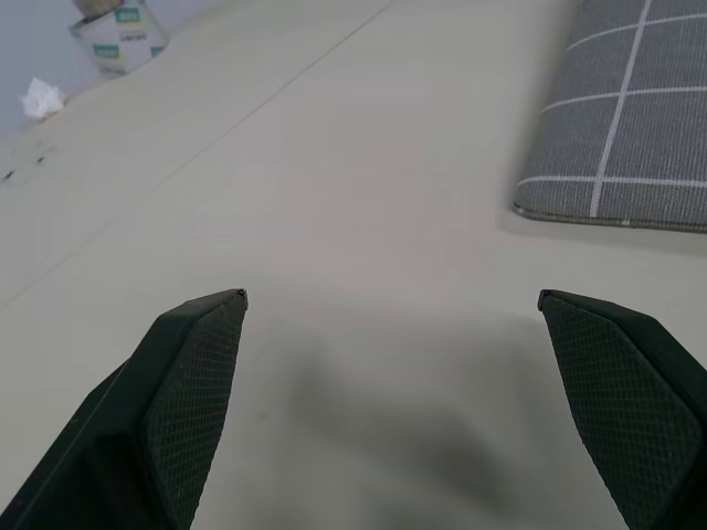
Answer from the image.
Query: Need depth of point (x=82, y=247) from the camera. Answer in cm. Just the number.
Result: 24.9
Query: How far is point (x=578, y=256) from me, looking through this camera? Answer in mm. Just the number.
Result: 139
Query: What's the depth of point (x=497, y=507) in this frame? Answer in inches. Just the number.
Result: 3.9
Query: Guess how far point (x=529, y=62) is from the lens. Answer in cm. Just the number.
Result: 21.4
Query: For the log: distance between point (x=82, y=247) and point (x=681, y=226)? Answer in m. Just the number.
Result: 0.281
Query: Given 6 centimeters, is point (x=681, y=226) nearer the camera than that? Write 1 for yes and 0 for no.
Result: 0
